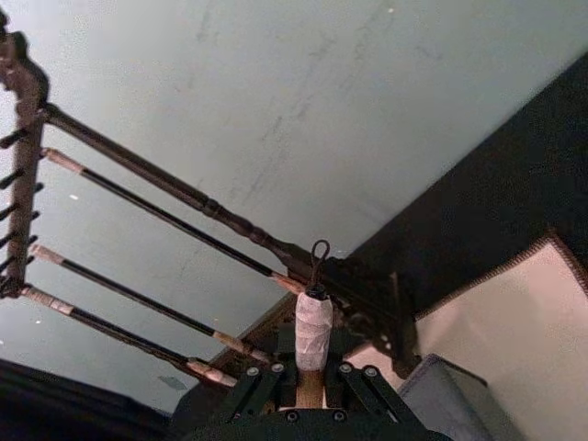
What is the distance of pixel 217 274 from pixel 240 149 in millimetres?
240

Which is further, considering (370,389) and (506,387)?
(506,387)

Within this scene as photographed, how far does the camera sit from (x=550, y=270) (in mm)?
232

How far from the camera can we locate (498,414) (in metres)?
0.201

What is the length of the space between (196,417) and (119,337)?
17.03 inches

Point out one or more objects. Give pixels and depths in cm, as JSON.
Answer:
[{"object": "brush", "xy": [312, 331], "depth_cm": 13.2}]

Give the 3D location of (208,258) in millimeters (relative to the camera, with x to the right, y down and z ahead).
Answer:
(-129, 58, 555)

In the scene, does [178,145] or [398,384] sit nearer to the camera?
[398,384]

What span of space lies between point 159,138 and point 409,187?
297 millimetres

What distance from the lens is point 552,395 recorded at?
197mm

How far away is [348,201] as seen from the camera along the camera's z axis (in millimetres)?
446

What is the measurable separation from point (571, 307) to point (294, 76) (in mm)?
290

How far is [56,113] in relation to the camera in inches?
9.21

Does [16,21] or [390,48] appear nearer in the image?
[390,48]

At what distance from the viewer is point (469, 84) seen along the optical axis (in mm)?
337

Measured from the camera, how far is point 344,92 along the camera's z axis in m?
0.358

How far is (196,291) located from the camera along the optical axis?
0.616m

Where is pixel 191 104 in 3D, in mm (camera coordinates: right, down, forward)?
(-108, -126, 389)
